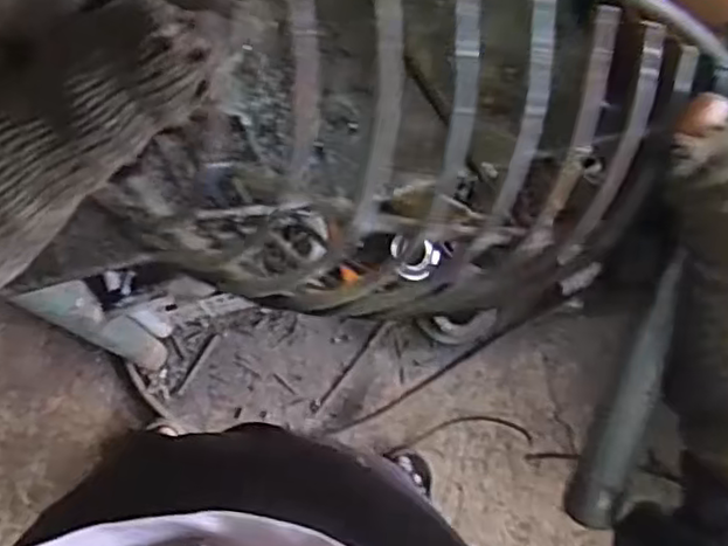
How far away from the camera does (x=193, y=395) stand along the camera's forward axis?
126.0 cm

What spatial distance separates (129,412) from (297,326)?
311mm

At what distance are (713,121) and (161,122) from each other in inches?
6.52

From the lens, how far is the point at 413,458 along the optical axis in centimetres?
126.7

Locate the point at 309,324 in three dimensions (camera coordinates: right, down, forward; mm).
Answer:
(-95, 88, 1302)

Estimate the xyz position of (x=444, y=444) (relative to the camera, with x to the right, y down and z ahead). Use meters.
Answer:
(0.132, 0.289, 1.297)

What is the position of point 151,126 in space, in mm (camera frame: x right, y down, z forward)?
(-51, -35, 183)

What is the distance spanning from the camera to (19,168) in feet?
0.57

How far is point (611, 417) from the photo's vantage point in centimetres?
31.5

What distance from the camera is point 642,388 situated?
0.31m

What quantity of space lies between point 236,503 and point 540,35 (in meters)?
0.25

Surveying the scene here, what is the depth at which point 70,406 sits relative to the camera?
4.103 ft

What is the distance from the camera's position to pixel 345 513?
338 millimetres

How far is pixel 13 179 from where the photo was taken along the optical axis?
176mm

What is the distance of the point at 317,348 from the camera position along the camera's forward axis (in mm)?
1303
